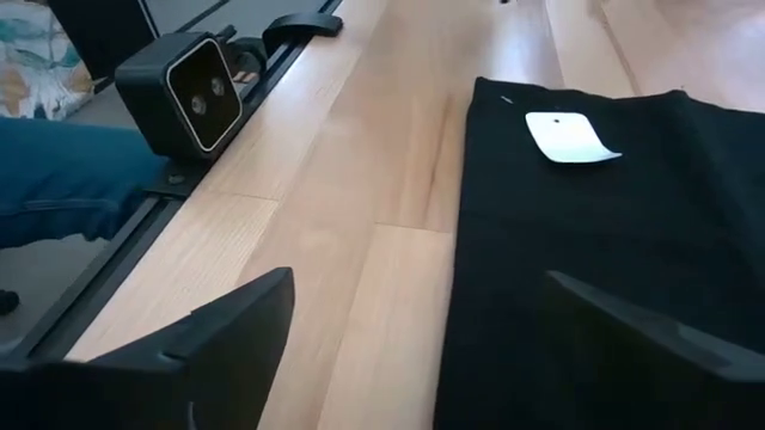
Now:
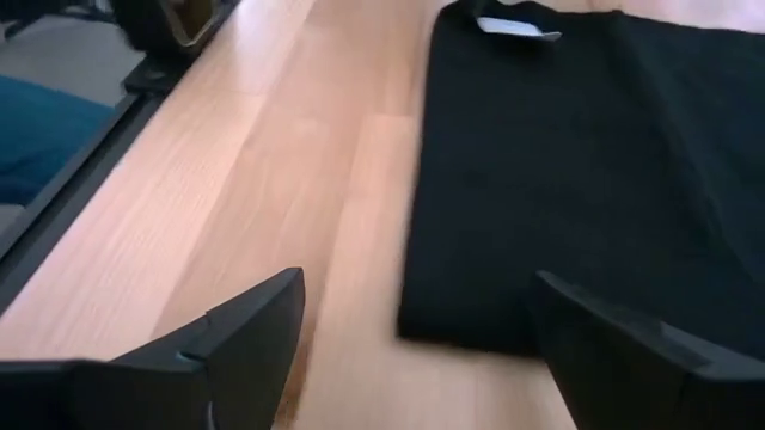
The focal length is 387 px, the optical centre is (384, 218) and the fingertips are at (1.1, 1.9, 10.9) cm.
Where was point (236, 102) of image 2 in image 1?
[249, 207]
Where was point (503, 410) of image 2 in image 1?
out of view
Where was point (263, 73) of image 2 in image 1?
[277, 179]
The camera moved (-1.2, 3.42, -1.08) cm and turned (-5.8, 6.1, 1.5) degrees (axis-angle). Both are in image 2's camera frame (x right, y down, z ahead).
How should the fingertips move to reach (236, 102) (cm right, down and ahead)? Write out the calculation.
In image 1: (249, 207)
Lens distortion: small
With the camera's turn undone = (249, 207) rotated by (5.8, -6.1, -1.5) degrees = (199, 170)
Disparity in y = 170 - 102 = 68 px
Pixels from centre = 170 - 218 = -48 px
Depth = (focal length · move down - pixels from centre · move ahead) / disparity = (387 · 3.42 - (-48) · (-1.08)) / 68 = (1323.54 - 51.84) / 68 = 1271.7 / 68 = 18.7 cm
Right of the camera = (x - centre x) · depth / focal length = (236 - 384) · 18.7 / 387 = -7.2 cm
Down from the camera = (y - centre y) · depth / focal length = (102 - 218) · 18.7 / 387 = -5.6 cm
From the fingertips = (right, down, depth) - fingertips = (-7.2, -5.6, 18.7) - (1.1, 1.9, 10.9) = (-8.3, -7.5, 7.8) cm
Between the fingers? no
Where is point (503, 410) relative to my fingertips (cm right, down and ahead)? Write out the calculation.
In image 1: out of view, so can't triangulate
Depth by eye ≈ 10.5 cm
Right of the camera = (x - centre x) · depth / focal length = (503 - 384) · 10.5 / 387 = 3.2 cm
Down from the camera = (y - centre y) · depth / focal length = (410 - 218) · 10.5 / 387 = 5.2 cm
From the fingertips = (right, down, depth) - fingertips = (3.2, 5.2, 10.5) - (1.1, 1.9, 10.9) = (2.1, 3.3, -0.4) cm
Between the fingers? no
